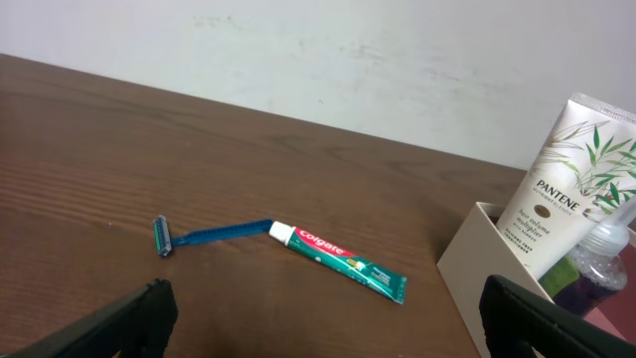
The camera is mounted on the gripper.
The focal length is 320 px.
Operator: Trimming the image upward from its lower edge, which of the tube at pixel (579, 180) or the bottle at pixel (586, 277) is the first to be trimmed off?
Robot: the bottle
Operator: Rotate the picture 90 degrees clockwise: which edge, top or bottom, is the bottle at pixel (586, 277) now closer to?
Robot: bottom
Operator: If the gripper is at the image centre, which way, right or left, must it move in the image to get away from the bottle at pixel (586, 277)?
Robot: left
